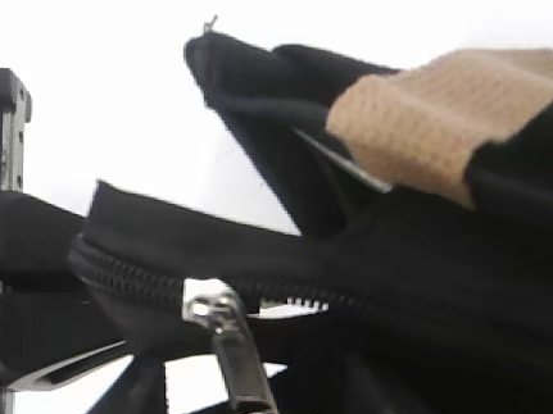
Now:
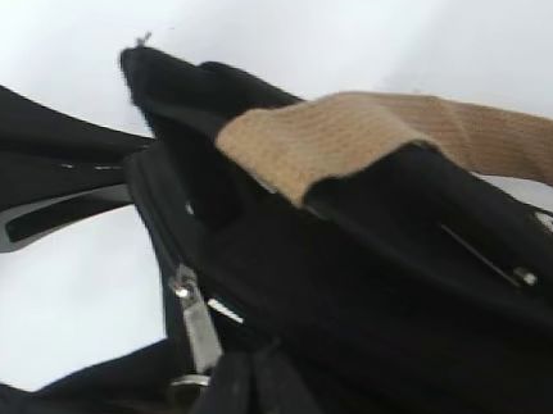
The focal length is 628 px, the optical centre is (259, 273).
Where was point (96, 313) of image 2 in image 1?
hidden
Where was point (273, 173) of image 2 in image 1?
[416, 145]
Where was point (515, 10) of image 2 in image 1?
out of view
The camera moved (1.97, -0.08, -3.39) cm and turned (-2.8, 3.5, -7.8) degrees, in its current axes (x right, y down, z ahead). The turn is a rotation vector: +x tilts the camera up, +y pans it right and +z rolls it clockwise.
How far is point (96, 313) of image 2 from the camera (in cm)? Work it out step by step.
Match in image 1: hidden, so can't triangulate
Depth ≈ 38.6 cm
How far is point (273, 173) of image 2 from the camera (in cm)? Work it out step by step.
Match in image 1: (416, 145)
Lens distortion: small
Corrected for the turn = (416, 145) rotated by (2.8, -3.5, 7.8) degrees = (395, 135)
Shift in x = 395 - 273 = 122 px
Pixels from centre = 395 - 259 = 136 px
Depth = (focal length * move right - pixels from centre * move ahead) / shift = (628 * 1.97 - 136 * (-3.39)) / 122 = (1237.16 - (-461.04)) / 122 = 1698.2 / 122 = 13.9 cm
